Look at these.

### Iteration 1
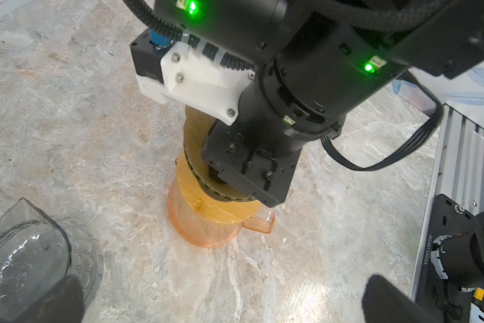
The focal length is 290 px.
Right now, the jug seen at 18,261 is 32.8 cm from the gripper tips.

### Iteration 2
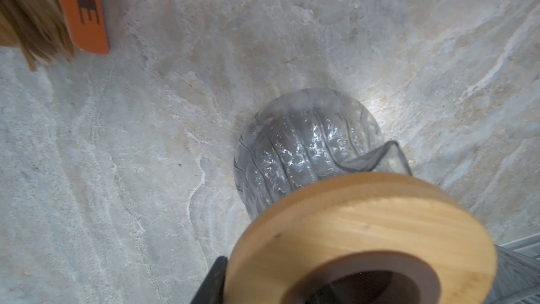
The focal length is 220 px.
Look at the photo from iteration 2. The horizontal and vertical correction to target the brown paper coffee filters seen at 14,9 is 10.0 cm to the left and 9.4 cm up.
